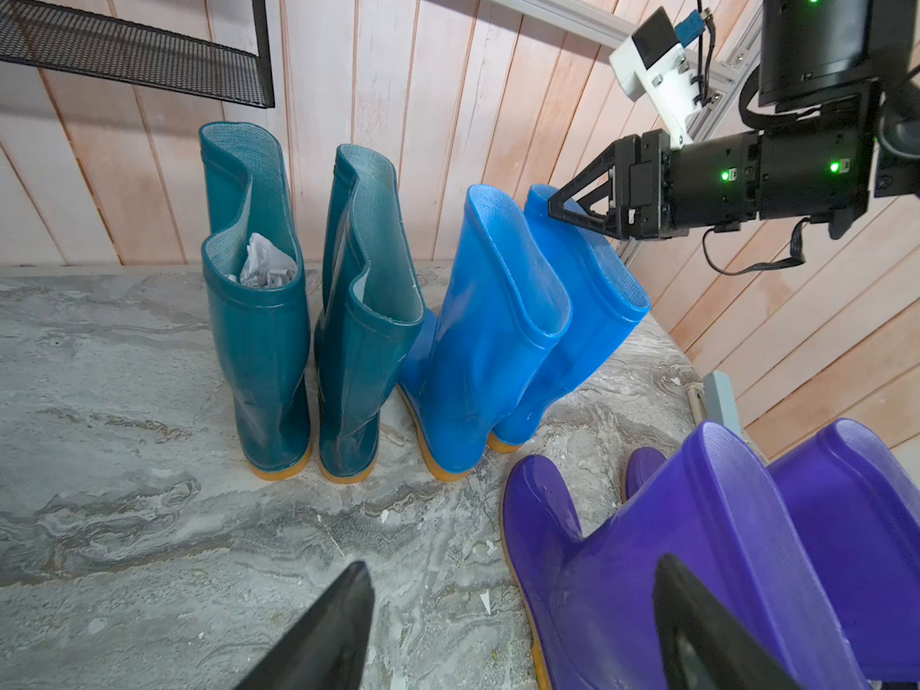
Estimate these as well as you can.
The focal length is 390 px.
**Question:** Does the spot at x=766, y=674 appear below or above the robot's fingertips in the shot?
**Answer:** below

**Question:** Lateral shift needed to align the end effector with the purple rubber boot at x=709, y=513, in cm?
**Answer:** right: 10.9 cm

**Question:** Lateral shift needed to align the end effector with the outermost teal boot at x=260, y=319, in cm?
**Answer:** left: 14.0 cm

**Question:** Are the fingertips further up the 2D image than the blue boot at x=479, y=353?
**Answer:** no

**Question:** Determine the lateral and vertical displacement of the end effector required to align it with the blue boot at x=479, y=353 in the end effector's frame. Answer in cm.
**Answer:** left: 2.8 cm, down: 5.5 cm

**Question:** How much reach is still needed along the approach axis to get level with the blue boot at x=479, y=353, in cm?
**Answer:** ~22.0 cm

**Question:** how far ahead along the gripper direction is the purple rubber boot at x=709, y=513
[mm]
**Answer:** ~92 mm

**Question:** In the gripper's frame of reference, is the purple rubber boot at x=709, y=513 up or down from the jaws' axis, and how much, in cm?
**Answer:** down: 8.4 cm

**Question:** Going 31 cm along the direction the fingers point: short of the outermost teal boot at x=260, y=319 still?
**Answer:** no

